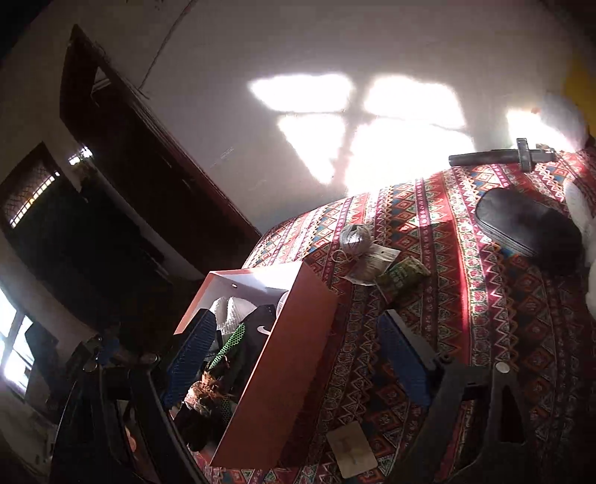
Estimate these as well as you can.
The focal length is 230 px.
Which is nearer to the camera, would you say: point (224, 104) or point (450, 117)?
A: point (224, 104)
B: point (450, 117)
B
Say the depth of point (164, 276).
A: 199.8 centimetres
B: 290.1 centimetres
A
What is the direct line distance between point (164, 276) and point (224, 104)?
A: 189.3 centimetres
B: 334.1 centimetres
A
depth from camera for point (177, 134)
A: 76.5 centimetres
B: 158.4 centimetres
A
